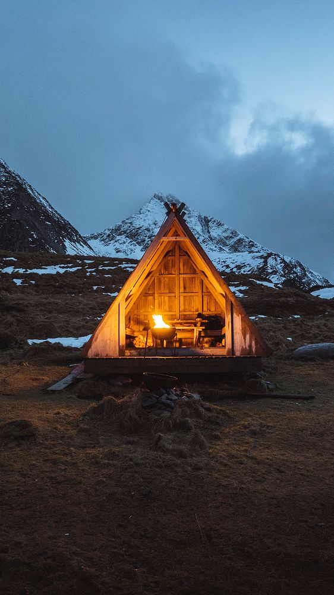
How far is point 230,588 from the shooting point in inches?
97.7

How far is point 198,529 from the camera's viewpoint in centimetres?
311

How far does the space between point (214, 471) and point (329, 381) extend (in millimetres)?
5314

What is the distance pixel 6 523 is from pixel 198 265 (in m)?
8.65

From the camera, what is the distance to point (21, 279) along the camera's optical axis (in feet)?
91.0

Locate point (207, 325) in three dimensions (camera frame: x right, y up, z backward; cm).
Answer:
(113, -76, -1115)

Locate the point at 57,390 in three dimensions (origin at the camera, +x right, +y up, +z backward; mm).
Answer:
(-2114, -1791, -7809)

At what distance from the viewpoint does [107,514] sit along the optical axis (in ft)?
11.0

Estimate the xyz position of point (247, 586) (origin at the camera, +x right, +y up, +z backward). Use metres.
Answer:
(0.50, -1.79, -2.50)

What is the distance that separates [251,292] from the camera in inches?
1209

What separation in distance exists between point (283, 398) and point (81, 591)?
5.46 m

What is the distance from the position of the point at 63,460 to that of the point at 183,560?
210cm

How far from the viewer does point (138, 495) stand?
3.68 metres

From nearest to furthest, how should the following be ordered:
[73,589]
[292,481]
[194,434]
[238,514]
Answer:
[73,589] < [238,514] < [292,481] < [194,434]

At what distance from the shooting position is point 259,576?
2.59 m

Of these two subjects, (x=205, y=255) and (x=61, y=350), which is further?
(x=61, y=350)

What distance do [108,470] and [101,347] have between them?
14.2 feet

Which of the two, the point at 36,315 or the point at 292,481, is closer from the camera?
the point at 292,481

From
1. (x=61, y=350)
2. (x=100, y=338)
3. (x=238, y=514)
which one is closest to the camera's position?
(x=238, y=514)

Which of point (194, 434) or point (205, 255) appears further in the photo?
point (205, 255)

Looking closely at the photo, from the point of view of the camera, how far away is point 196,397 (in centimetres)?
644

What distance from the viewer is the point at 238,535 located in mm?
3021
